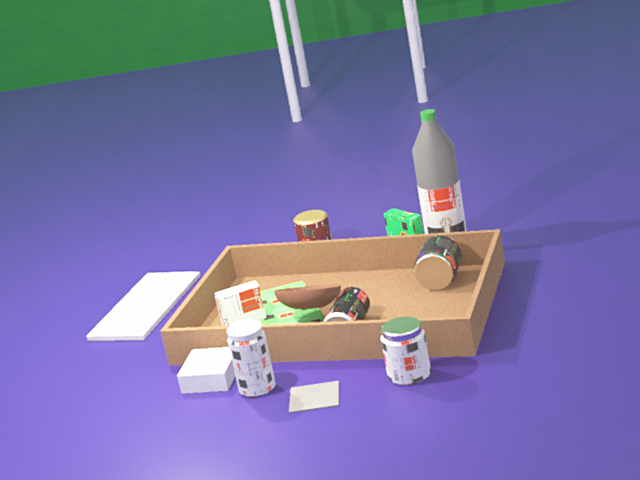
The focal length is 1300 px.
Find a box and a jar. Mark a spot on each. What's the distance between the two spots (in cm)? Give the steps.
Box: at (207, 371), depth ≈ 238.2 cm
Jar: at (250, 358), depth ≈ 230.3 cm
Offset across the image ≈ 8.8 cm
Depth offset = 238.2 − 230.3 = 7.9 cm
Straight-line distance = √(offset across the image² + depth offset²) = √(8.8² + 7.9²) = 11.8 cm
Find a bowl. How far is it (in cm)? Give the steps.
Pixel: (307, 297)
Edge pixels: (278, 299), (338, 294)
Size in pixels = √((338 − 278)² + (299 − 294)²) = 60 px
Physical size ≈ 11.5 cm
Depth = focal length × physical size ÷ size in pixels = 1300 × 11.5 ÷ 60 = 249.2 cm
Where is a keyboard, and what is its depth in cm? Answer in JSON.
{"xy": [143, 307], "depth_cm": 276.0}
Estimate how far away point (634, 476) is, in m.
1.908
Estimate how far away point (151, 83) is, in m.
4.661
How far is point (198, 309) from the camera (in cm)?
264.7
